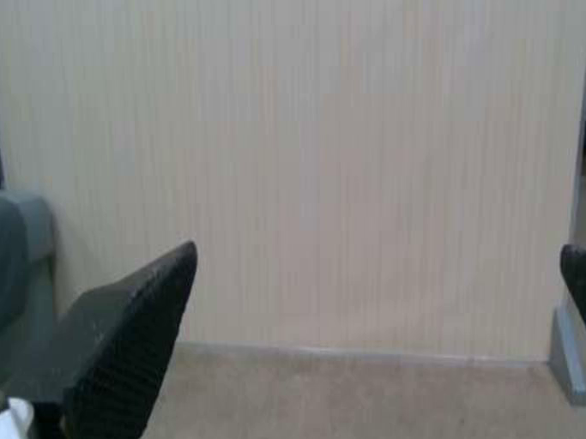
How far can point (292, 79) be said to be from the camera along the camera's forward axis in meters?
0.916

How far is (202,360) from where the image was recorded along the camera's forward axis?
1.014 m

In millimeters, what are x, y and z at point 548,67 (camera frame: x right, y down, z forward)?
(524, -235, 799)

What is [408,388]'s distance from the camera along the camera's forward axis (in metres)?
0.879

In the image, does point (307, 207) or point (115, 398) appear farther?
point (307, 207)

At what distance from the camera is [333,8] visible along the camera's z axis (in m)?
0.869

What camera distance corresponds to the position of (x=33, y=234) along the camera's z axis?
1.025 metres

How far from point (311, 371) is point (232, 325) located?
229mm

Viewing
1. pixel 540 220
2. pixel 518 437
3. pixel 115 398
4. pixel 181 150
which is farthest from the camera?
pixel 181 150

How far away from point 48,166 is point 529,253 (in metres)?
1.144

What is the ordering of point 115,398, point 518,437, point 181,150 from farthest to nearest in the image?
1. point 181,150
2. point 518,437
3. point 115,398

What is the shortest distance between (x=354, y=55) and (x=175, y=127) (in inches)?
16.71

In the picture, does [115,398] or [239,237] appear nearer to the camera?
[115,398]

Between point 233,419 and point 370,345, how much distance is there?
0.357m

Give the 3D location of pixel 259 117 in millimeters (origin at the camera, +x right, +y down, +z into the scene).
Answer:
(-71, -170, 947)

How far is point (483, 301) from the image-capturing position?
3.029 ft

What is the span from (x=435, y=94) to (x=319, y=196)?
0.998 ft

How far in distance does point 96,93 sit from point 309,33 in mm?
503

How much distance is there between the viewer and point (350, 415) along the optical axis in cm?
82.0

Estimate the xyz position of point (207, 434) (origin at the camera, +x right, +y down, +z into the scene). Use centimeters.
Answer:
(-16.0, 30.5, 79.7)

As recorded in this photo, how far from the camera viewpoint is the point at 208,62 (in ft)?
3.100

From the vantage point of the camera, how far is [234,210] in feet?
3.284

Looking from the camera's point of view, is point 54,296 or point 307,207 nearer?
point 307,207
